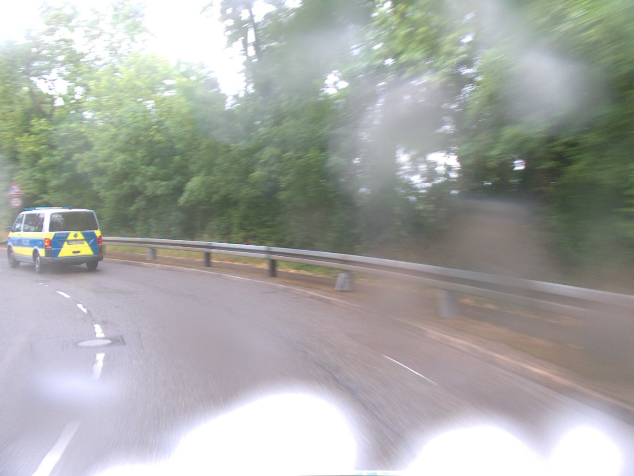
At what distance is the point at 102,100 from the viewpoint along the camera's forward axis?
1132 inches

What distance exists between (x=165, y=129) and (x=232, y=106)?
5.71 meters

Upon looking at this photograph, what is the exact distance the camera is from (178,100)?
30.4m

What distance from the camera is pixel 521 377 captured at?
6.34m

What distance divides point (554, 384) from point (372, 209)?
456 inches

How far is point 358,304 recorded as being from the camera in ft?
37.0

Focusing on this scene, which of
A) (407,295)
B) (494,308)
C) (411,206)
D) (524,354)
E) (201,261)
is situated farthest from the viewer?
(201,261)

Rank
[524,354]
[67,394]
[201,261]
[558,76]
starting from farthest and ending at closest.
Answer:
[201,261]
[558,76]
[524,354]
[67,394]

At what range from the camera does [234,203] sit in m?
25.4

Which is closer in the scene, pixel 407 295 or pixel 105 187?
pixel 407 295

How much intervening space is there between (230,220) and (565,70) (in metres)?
16.3

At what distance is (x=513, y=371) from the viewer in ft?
21.4

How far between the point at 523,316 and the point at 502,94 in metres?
3.15

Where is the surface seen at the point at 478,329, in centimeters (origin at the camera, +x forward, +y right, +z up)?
(827, 211, -114)

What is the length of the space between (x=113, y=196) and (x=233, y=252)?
11898 mm

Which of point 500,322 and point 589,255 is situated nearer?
point 500,322

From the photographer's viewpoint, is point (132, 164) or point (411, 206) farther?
point (132, 164)

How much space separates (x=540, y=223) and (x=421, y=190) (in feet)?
25.4

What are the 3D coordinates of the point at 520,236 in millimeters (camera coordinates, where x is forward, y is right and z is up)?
(12752, 4115, 25)

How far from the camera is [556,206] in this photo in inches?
425

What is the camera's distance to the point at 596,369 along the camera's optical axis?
233 inches

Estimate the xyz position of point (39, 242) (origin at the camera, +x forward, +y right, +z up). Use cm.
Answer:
(2033, -862, -15)

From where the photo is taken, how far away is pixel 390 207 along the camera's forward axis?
673 inches
